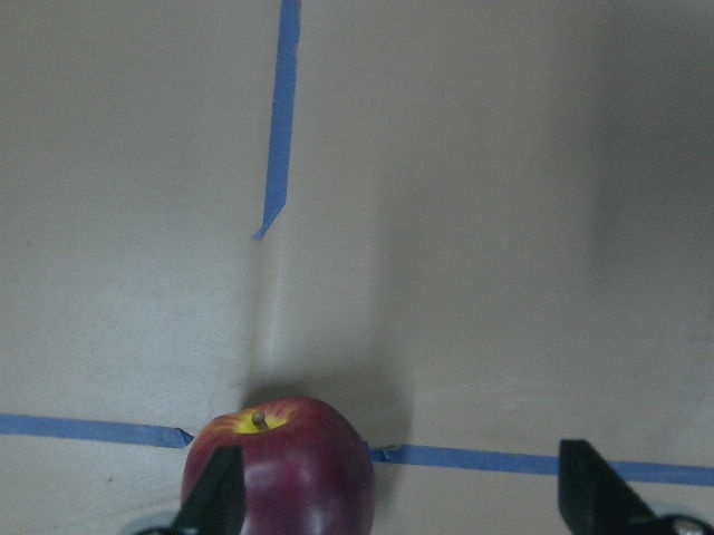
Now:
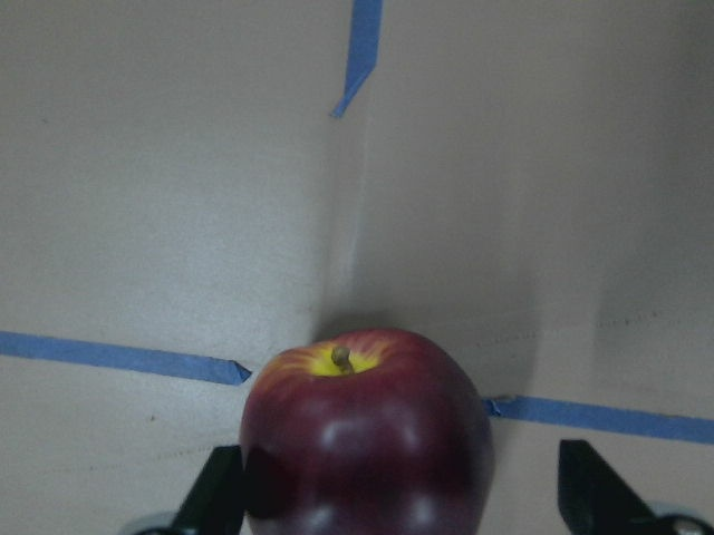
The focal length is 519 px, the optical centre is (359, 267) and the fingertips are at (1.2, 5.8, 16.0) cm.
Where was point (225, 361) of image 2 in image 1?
[172, 429]
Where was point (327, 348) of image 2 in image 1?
[249, 413]
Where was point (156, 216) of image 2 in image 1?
[117, 315]
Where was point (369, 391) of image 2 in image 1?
[275, 443]
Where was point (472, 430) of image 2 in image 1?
[353, 470]
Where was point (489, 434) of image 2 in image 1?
[371, 473]
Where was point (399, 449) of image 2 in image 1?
[297, 485]
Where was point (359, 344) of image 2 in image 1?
[275, 409]
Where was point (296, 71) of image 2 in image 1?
[227, 208]
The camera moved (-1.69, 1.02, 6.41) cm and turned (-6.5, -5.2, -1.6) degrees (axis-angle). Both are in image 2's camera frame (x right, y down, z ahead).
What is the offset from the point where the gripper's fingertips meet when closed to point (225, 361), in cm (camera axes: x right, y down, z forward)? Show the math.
In image 1: (172, 429)
Lens distortion: small
With the camera's turn undone = (172, 429) rotated by (6.5, 5.2, 1.6) degrees = (225, 358)
Disparity in y = 358 - 361 = -3 px, too small to triangulate
Depth ≈ 20.1 cm
Right of the camera = (x - centre x) · depth / focal length = (225 - 359) · 20.1 / 519 = -5.2 cm
Down from the camera = (y - centre y) · depth / focal length = (361 - 267) · 20.1 / 519 = 3.6 cm
Offset = (right, down, depth) - fingertips = (-5.2, 3.6, 20.1) - (1.2, 5.8, 16.0) = (-6.4, -2.2, 4.1) cm
Between the fingers? no
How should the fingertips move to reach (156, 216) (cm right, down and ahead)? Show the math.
In image 1: (117, 315)
Lens distortion: small
With the camera's turn undone = (117, 315) rotated by (6.5, 5.2, 1.6) degrees = (172, 249)
Disparity in y = 249 - 216 = 33 px
Pixels from centre = 249 - 267 = -18 px
Depth = (focal length · move down - pixels from centre · move ahead) / disparity = (519 · 1.02 - (-18) · 6.41) / 33 = (529.38 - (-115.38)) / 33 = 644.76 / 33 = 19.5 cm
Right of the camera = (x - centre x) · depth / focal length = (156 - 359) · 19.5 / 519 = -7.6 cm
Down from the camera = (y - centre y) · depth / focal length = (216 - 267) · 19.5 / 519 = -1.9 cm
Offset = (right, down, depth) - fingertips = (-7.6, -1.9, 19.5) - (1.2, 5.8, 16.0) = (-8.8, -7.7, 3.5) cm
Between the fingers? no
